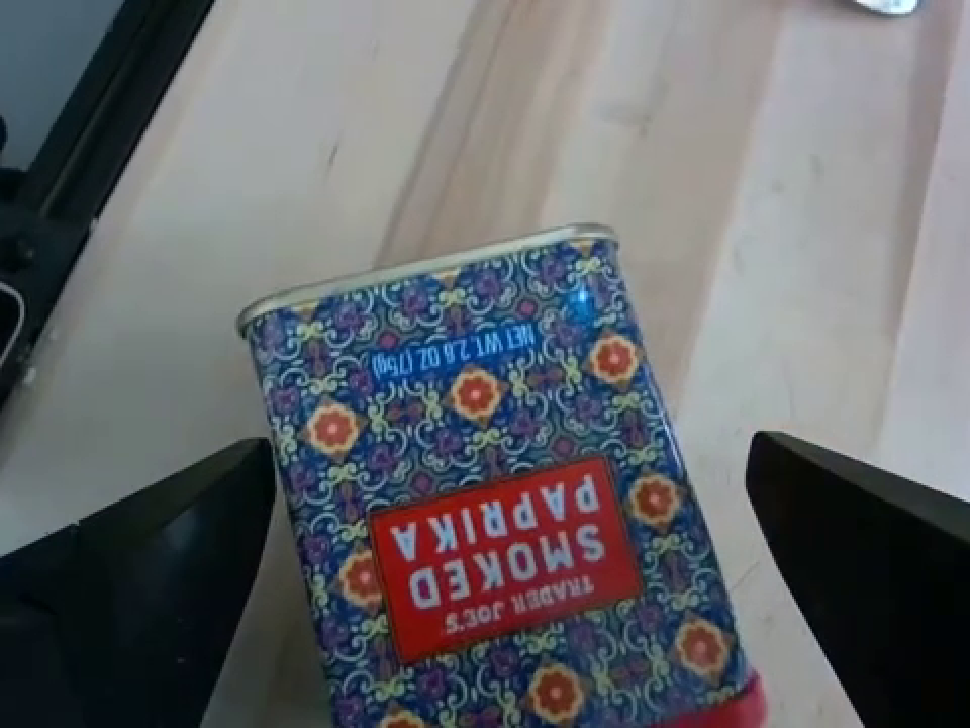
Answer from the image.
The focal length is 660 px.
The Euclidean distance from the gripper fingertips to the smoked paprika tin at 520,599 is 2.1 cm.
